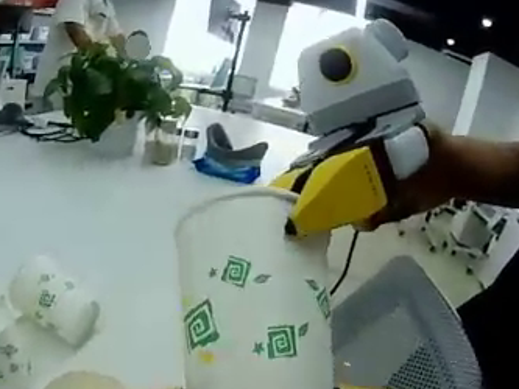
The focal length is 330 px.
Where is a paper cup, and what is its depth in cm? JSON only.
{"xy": [256, 302], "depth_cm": 10.2}
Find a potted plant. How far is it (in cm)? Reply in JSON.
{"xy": [111, 92], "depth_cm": 66.5}
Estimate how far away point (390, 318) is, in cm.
28.7
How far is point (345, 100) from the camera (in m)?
0.200
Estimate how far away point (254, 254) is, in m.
0.107
